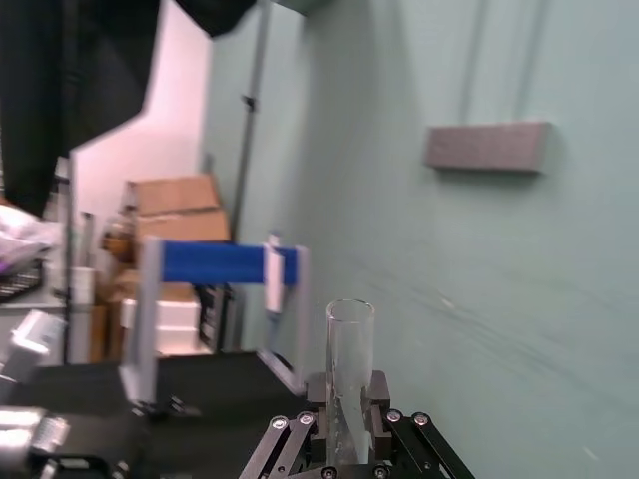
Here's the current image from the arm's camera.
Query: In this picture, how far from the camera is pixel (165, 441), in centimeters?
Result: 57.4 cm
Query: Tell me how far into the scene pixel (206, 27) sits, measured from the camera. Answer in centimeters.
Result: 118.3 cm
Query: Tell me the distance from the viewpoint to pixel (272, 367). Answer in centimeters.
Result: 84.2 cm
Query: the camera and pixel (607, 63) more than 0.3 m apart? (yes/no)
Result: yes
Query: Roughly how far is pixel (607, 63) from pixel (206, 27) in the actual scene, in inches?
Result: 41.4 in
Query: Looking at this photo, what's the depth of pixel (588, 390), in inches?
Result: 24.5 in
